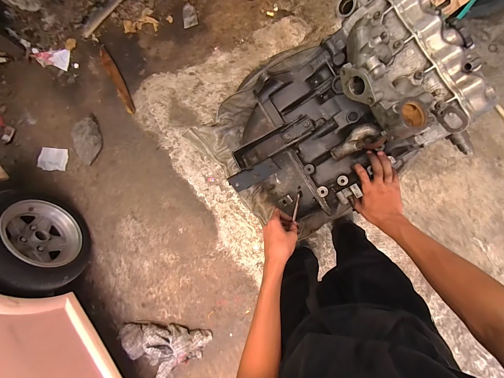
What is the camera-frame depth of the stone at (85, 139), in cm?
133.8
